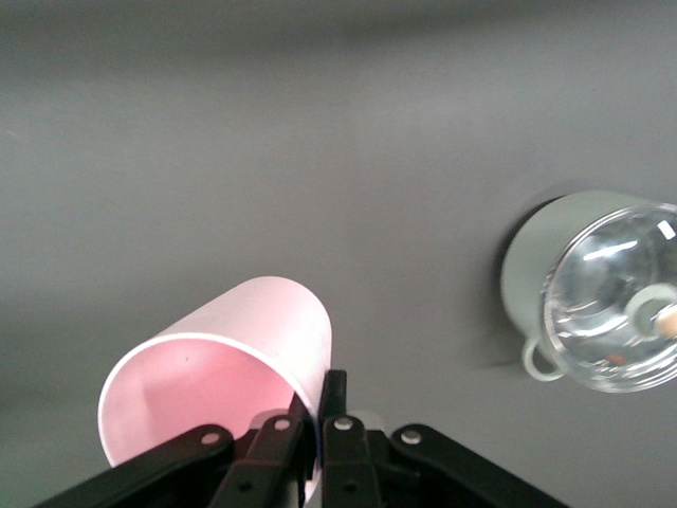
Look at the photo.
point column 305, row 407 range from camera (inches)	5.2
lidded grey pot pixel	column 591, row 289
